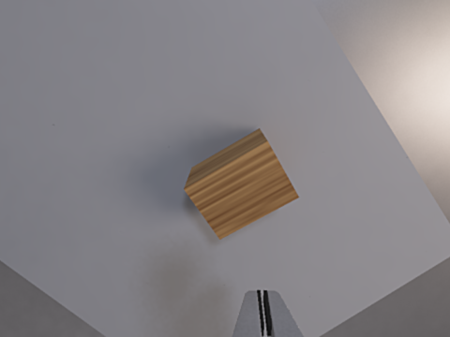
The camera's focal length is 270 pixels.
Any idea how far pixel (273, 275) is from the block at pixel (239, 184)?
100 millimetres
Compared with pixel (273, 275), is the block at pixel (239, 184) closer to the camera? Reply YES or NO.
YES
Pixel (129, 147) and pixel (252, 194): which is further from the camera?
pixel (129, 147)
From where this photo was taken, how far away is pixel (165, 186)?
182 millimetres
